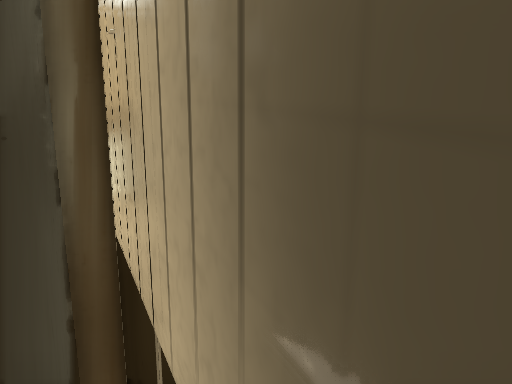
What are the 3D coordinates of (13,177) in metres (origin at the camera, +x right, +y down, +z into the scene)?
(-0.059, -0.004, 0.104)

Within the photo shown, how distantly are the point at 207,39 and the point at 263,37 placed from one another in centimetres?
8.1

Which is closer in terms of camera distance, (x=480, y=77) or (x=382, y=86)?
(x=480, y=77)

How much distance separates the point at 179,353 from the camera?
431 millimetres

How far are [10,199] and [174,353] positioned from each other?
40.0 centimetres

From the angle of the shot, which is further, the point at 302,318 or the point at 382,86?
the point at 302,318

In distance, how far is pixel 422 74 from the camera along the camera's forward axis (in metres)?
0.113

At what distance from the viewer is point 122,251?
0.829 meters

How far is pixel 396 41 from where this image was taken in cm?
12.1

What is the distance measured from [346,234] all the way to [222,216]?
13.1 centimetres

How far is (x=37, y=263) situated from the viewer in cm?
14.8

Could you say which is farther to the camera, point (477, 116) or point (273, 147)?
point (273, 147)

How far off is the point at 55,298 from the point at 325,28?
20.7cm

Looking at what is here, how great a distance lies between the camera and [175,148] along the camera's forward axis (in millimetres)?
367

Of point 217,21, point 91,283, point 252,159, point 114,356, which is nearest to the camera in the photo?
point 252,159

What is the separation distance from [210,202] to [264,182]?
9.0 cm

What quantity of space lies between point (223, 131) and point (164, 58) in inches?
6.07

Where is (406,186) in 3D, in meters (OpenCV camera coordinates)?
(0.043, -0.002, 0.122)

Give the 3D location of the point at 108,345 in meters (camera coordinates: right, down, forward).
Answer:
(-0.338, 0.352, 0.981)

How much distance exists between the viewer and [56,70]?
0.814 meters

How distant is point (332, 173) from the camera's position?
0.510 ft

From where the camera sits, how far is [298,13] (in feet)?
0.546

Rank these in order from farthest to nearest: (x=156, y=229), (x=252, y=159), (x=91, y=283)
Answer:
(x=91, y=283) → (x=156, y=229) → (x=252, y=159)
